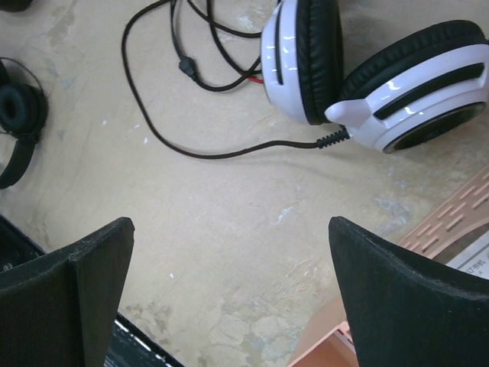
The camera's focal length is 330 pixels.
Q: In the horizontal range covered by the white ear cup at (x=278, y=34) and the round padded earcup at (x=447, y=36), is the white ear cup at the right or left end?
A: Left
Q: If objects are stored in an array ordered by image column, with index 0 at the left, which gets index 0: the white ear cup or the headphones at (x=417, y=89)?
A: The white ear cup
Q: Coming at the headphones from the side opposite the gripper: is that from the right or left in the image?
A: Right
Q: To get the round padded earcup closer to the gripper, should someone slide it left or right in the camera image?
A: Left
